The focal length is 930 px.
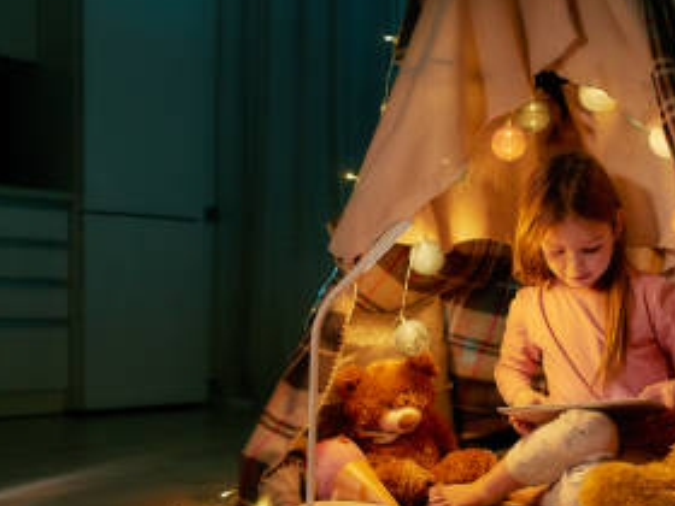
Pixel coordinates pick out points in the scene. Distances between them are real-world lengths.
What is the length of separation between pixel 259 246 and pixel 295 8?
1.00 m

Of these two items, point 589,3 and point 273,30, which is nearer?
point 589,3

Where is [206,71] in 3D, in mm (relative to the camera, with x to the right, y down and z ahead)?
(-581, -805, 4086)

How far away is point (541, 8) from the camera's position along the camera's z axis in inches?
67.8

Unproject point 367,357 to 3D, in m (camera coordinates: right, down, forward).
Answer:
(0.07, 0.23, 2.03)

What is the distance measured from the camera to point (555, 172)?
1775 millimetres

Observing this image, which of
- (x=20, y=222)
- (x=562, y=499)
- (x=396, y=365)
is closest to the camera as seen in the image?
(x=562, y=499)

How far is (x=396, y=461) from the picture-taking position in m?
1.78

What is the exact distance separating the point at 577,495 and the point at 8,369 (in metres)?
2.63

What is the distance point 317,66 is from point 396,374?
2.01 meters

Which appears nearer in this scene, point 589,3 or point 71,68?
point 589,3

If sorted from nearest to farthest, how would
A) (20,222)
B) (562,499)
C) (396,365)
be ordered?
(562,499) → (396,365) → (20,222)

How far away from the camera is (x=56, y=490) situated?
2.05 m

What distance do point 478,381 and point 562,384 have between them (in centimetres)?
41

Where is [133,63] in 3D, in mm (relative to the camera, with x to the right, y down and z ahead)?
(-847, -787, 3842)

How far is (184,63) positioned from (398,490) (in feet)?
8.92

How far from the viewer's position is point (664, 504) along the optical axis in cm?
139

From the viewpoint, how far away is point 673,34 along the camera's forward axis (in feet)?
5.19

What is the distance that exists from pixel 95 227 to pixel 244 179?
2.20 ft

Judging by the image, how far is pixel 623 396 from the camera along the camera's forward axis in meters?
1.70

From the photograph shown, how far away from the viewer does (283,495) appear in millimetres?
1749

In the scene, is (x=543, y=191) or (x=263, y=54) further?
(x=263, y=54)

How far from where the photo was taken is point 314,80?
3.63 meters
